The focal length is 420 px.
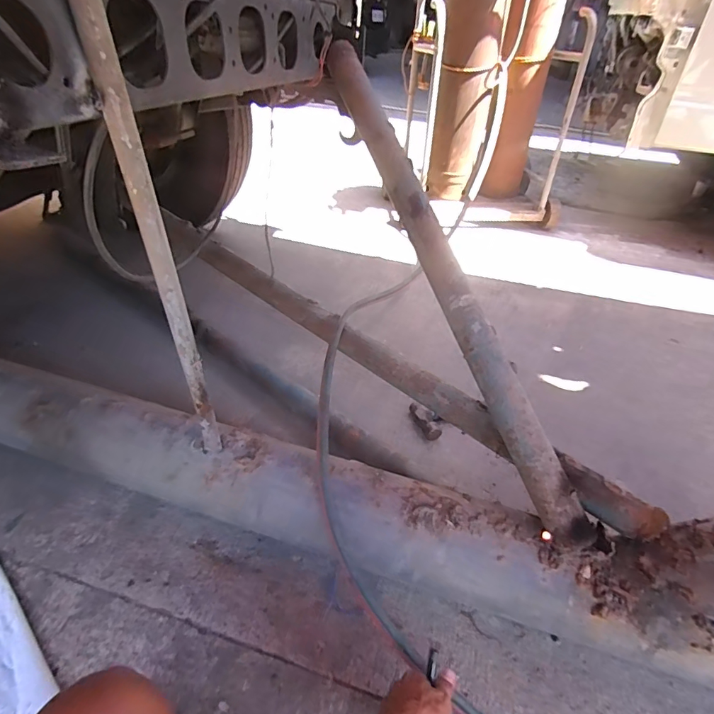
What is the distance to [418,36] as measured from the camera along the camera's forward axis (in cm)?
179.6

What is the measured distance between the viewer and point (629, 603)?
1.879 feet

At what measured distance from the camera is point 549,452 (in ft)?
2.000

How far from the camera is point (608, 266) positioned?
177.3 cm

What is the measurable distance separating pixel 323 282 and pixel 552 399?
2.798 ft

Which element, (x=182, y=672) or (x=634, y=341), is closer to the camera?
(x=182, y=672)

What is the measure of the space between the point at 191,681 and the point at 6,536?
0.453 metres

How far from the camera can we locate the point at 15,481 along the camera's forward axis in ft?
2.731

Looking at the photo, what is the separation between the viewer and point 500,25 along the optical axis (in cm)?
160.2

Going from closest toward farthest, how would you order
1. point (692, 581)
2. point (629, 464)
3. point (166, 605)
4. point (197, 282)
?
point (692, 581), point (166, 605), point (629, 464), point (197, 282)

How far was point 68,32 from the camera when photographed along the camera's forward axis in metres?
0.368

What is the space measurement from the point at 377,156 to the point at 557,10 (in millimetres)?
1482

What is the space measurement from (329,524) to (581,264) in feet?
5.480

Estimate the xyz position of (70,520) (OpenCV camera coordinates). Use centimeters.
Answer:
(-54.6, 31.1, 80.7)

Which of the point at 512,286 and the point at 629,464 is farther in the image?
the point at 512,286

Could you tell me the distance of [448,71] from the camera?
5.427 feet

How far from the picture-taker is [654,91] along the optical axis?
5.194 ft

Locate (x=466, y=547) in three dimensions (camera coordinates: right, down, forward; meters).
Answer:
(0.163, 0.283, 0.631)

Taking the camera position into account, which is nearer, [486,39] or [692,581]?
[692,581]

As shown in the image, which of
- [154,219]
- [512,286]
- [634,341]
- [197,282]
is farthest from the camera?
[512,286]

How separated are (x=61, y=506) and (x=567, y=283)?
1.904 meters

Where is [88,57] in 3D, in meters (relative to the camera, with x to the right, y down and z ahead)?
(-0.241, -0.268, 0.380)

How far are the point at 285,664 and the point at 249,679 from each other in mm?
53
